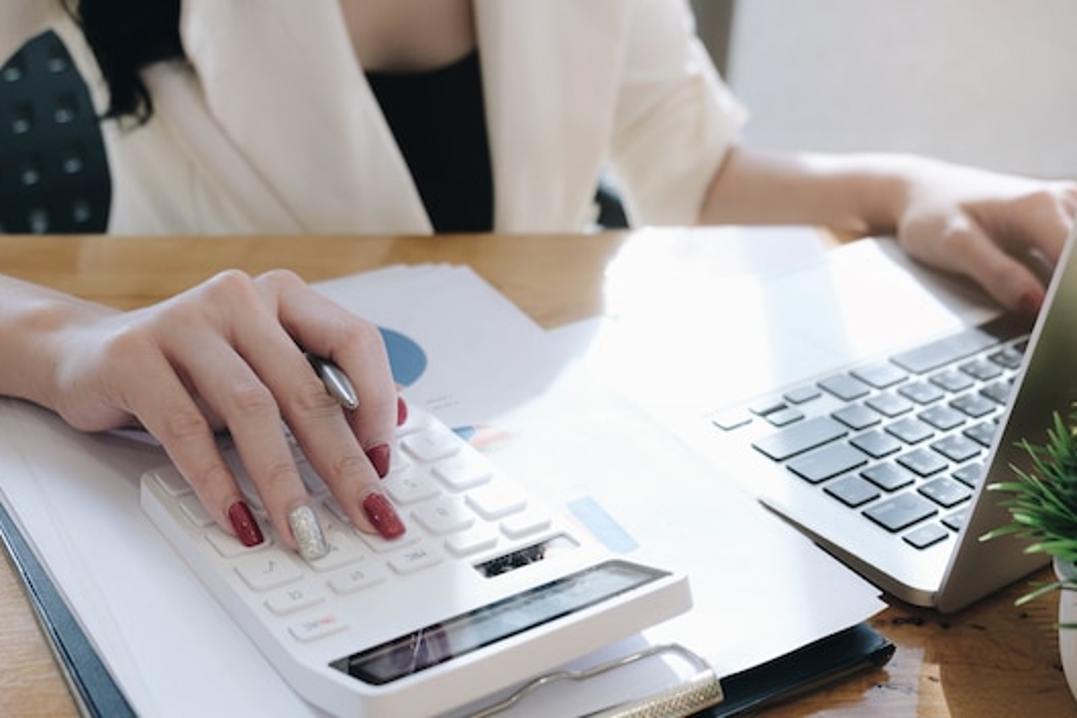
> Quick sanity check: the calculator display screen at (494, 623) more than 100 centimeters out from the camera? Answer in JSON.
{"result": false}
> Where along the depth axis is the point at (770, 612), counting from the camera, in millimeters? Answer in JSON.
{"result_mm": 683}
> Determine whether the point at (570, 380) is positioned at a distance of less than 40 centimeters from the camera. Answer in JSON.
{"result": false}
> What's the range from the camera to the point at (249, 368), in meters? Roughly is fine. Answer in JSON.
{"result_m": 0.72}
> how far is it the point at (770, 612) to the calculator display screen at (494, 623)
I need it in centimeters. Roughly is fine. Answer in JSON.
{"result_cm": 11}
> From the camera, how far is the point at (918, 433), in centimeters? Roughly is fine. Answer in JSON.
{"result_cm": 79}
